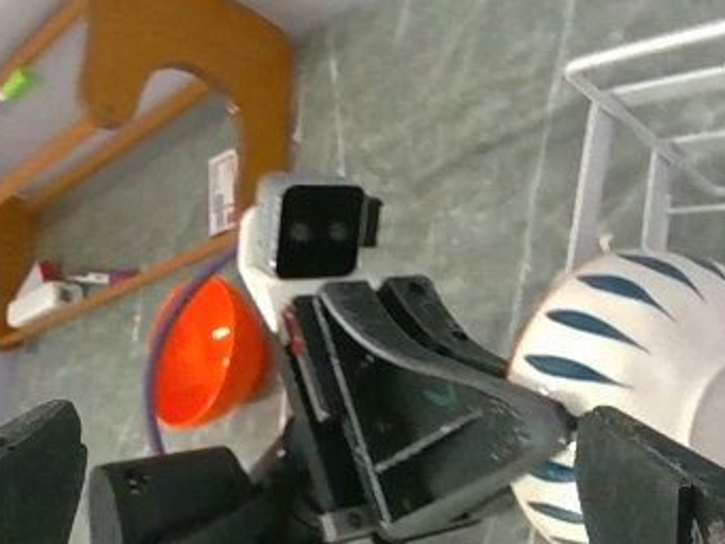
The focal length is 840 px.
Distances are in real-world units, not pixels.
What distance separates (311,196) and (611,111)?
0.406ft

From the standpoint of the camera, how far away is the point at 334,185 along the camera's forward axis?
0.350m

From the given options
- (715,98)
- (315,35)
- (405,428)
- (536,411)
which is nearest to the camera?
(536,411)

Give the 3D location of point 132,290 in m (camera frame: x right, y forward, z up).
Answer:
(-0.219, 0.796, -0.018)

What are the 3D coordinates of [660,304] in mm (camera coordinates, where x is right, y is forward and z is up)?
(90, 254, -10)

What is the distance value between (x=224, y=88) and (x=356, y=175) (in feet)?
0.422

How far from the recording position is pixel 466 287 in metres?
0.500

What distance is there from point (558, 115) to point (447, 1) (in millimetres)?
148

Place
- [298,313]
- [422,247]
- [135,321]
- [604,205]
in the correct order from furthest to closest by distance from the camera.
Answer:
[135,321]
[422,247]
[604,205]
[298,313]

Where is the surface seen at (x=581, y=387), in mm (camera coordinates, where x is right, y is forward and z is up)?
(66, 250, -35)

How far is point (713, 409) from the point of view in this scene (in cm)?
24.1

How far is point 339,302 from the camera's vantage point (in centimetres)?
31.8

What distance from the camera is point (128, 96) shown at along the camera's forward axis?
0.579 meters

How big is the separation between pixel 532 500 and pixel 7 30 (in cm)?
63.9

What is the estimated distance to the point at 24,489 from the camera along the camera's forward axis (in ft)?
0.385

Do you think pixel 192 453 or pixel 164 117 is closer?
pixel 192 453

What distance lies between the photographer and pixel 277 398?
0.600 m

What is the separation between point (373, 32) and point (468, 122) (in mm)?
142

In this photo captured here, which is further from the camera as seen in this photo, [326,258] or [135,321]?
[135,321]

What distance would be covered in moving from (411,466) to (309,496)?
7.3cm

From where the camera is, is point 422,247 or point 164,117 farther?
point 164,117

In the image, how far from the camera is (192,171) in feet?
2.548

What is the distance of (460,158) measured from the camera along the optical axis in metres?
0.535
